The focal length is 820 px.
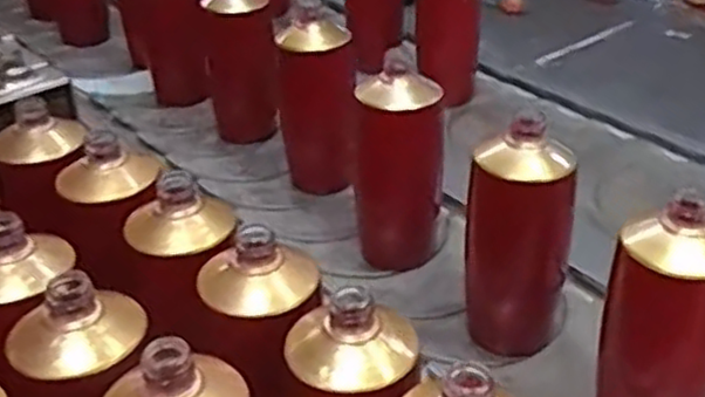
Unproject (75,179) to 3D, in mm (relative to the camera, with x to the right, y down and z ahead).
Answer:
(-207, -15, 623)

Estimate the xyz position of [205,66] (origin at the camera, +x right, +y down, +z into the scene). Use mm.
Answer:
(-182, -165, 1016)

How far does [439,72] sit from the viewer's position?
106.2cm

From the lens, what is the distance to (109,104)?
103.1 centimetres

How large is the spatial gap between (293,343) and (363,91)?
0.908ft

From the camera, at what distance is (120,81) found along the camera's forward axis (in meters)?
1.12

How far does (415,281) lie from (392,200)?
7.7 cm

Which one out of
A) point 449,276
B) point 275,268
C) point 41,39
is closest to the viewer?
point 275,268

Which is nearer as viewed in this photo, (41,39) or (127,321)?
(127,321)

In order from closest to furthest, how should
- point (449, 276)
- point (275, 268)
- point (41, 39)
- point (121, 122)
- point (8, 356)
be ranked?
point (8, 356), point (275, 268), point (449, 276), point (121, 122), point (41, 39)

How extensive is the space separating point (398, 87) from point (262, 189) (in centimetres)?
24.0

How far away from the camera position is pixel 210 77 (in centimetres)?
102.9

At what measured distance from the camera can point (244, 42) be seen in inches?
37.21

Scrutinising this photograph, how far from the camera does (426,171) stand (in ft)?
2.46

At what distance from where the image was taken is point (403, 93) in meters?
0.69

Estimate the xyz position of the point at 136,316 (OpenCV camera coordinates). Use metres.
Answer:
(-0.126, 0.069, 0.490)

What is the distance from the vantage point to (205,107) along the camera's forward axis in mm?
1045

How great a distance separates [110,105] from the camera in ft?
3.38

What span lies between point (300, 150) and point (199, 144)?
124mm

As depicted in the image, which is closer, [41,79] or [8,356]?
[8,356]

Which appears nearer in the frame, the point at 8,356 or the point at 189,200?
the point at 8,356

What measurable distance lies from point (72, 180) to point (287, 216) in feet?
0.79

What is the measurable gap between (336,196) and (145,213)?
0.31 m
